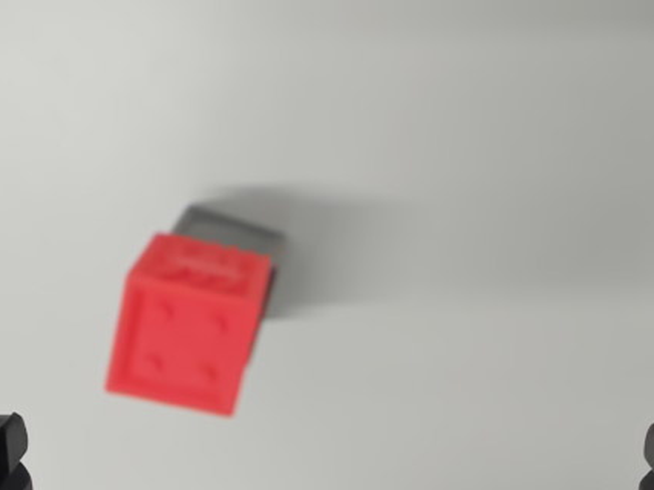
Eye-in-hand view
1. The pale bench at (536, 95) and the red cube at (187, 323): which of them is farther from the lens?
The pale bench.
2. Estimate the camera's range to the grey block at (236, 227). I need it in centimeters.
41 cm.
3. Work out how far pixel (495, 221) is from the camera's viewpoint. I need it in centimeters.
41 cm.
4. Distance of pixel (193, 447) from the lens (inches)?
18 in.
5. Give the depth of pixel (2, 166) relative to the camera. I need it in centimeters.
41 cm.
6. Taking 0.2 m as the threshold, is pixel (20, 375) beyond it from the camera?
Yes.
